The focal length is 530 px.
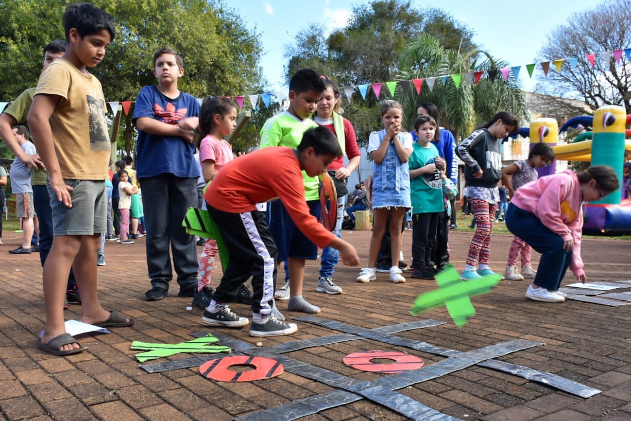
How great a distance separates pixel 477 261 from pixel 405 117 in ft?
64.7

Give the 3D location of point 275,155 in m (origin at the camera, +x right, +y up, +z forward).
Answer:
(-0.23, 0.32, 3.11)

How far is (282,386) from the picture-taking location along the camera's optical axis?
2.37 metres

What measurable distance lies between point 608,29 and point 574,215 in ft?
96.5

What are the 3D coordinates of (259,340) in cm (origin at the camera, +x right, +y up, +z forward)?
(-33, -77, 316)

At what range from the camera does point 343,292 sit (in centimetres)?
485

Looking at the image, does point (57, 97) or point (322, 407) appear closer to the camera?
point (322, 407)

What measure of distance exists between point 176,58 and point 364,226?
1202 centimetres

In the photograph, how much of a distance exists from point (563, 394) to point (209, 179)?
9.24ft

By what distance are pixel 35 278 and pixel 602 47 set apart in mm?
31497

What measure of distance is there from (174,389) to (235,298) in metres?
1.88

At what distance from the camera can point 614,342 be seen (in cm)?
316

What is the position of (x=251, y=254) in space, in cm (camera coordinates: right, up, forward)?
(-40, -27, 330)

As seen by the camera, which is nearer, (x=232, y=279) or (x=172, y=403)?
(x=172, y=403)

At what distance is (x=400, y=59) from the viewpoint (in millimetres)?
25156

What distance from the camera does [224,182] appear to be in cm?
326

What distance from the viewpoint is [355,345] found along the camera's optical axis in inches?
120

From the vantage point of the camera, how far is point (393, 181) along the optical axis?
17.8 feet

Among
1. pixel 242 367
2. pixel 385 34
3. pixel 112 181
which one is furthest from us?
pixel 385 34

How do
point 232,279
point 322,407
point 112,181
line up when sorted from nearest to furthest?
point 322,407
point 232,279
point 112,181

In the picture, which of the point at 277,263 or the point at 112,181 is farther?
the point at 112,181

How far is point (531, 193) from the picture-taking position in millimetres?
4684

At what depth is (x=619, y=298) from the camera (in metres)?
4.62
